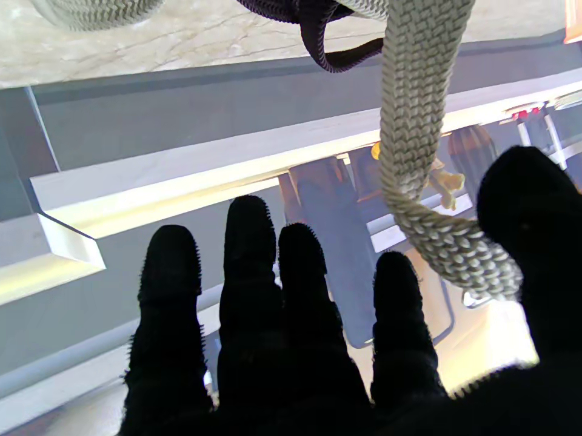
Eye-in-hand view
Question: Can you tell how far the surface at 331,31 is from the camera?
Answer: roughly 0.373 metres

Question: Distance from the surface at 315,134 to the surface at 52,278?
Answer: roughly 0.327 metres

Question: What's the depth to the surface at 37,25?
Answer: roughly 0.230 metres

